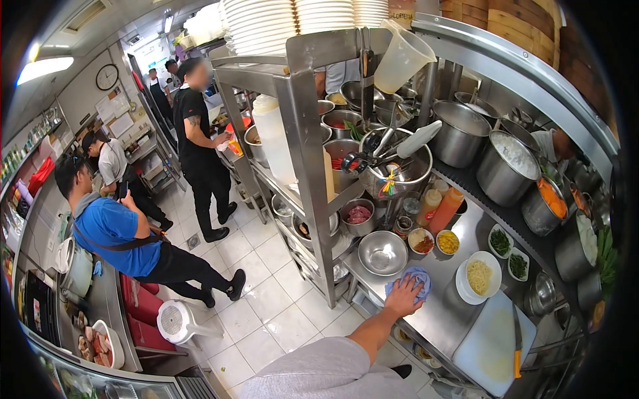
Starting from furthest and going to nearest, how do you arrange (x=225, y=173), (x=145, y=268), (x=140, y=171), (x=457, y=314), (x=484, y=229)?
(x=140, y=171) → (x=225, y=173) → (x=145, y=268) → (x=484, y=229) → (x=457, y=314)

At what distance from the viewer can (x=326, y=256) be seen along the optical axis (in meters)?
0.583

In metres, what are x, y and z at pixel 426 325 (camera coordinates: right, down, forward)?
(0.393, 0.428, 0.530)

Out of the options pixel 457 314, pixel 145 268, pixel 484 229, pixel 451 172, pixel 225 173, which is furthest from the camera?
pixel 225 173

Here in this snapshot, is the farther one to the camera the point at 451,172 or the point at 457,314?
the point at 457,314

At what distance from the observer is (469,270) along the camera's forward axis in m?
0.584

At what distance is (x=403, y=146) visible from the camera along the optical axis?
297 millimetres

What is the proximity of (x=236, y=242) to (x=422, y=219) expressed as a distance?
1.574 meters

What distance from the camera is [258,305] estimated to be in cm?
144.6

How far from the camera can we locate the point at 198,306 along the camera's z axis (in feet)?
4.425

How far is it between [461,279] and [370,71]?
2.493ft

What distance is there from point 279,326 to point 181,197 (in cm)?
201.7

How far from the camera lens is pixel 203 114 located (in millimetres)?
1138

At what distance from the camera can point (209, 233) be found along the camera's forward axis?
5.827 ft

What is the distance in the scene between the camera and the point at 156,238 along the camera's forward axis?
2.935 ft

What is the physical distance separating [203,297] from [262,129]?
1573 mm

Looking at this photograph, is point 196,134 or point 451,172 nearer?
point 451,172

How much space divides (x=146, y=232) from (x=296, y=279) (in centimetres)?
118.0

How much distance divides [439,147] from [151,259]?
123.8 centimetres

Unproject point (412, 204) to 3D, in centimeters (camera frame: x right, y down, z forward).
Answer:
(38.9, 1.3, 72.7)

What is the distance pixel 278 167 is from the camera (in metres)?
0.507

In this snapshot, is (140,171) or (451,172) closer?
(451,172)

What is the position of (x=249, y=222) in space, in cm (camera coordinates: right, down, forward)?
(-60.2, 21.0, 191.7)
